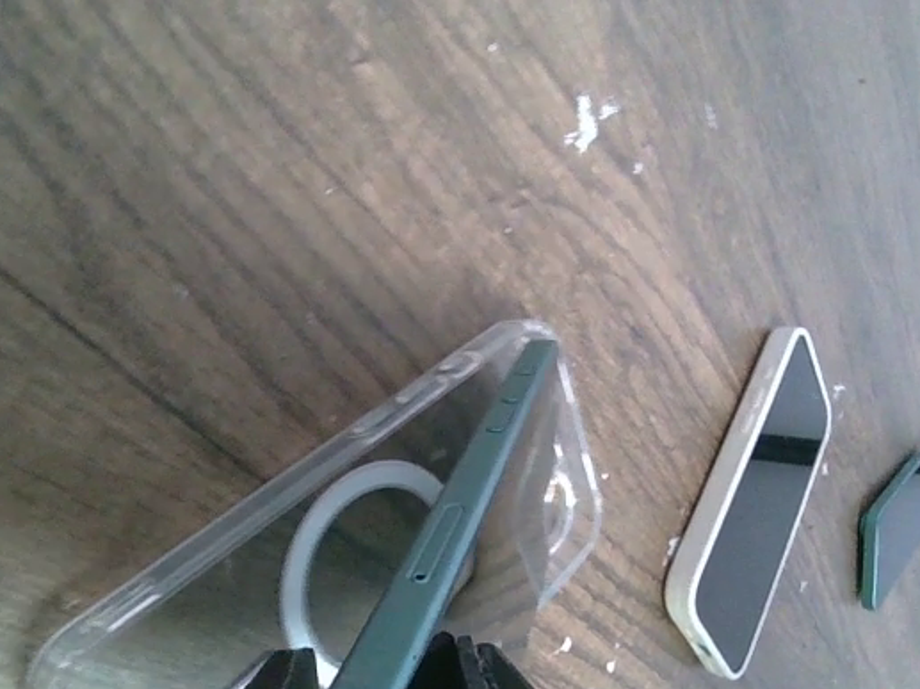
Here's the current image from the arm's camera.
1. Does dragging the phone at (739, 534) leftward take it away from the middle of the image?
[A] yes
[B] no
[B]
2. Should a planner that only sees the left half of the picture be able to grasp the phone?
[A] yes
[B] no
[B]
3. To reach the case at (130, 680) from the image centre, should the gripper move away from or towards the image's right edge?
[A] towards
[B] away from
[B]
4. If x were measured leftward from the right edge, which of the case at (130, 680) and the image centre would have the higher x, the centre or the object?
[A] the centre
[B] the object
[B]
